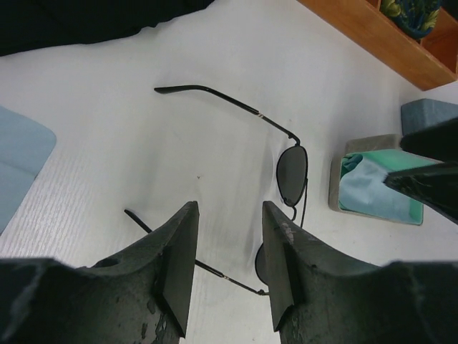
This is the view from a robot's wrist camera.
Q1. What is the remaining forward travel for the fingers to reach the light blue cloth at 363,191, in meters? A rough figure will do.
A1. around 0.12 m

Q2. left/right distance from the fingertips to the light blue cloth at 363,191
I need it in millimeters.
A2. 166 mm right

